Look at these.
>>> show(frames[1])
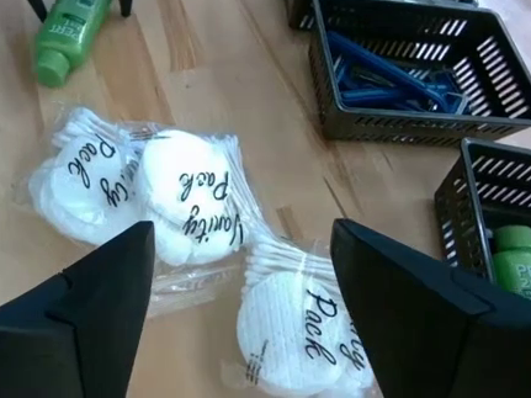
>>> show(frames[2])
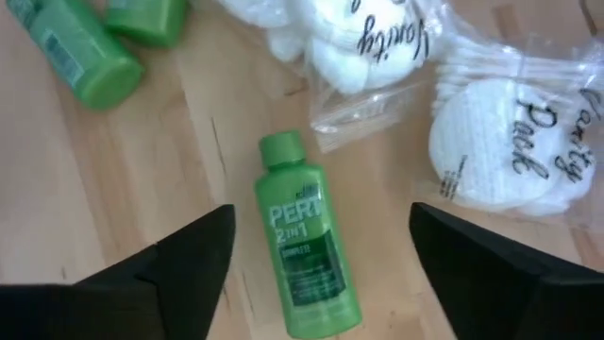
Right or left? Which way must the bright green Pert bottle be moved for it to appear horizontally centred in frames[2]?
Right.
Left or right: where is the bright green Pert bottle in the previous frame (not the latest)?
Right.
